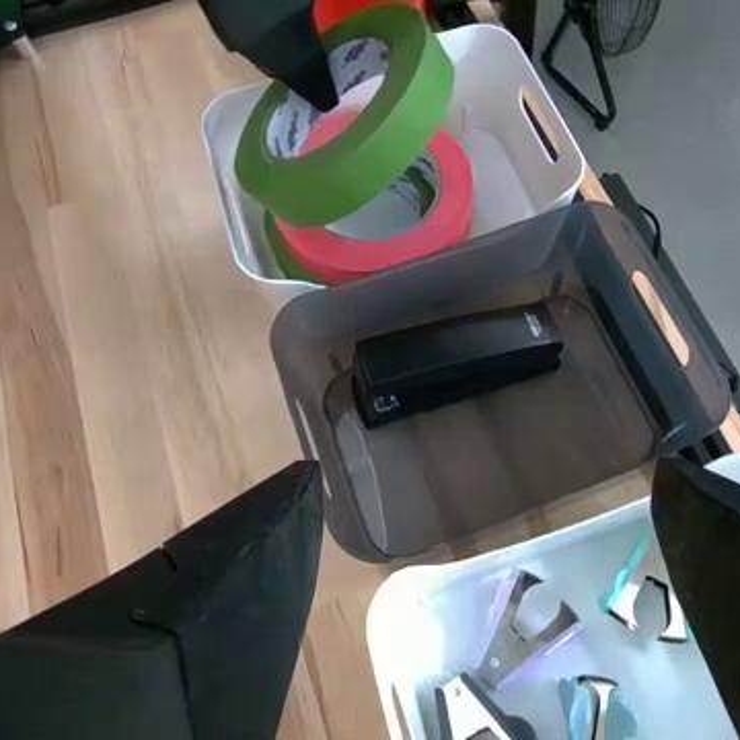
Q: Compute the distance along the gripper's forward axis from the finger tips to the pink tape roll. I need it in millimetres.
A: The pink tape roll is 276 mm ahead.
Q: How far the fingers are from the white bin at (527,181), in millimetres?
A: The gap is 361 mm.
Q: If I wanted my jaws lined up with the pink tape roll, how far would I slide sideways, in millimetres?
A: From here, 62 mm left.
